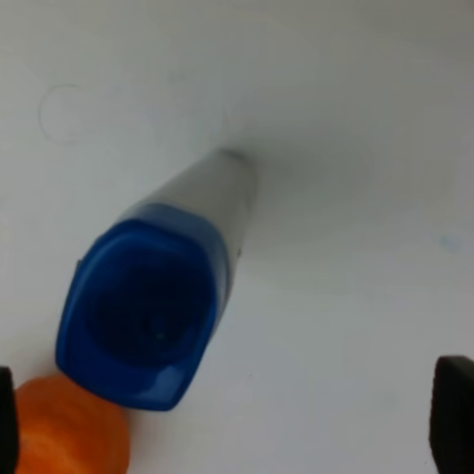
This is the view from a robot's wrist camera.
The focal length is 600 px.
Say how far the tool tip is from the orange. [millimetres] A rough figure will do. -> about 175mm
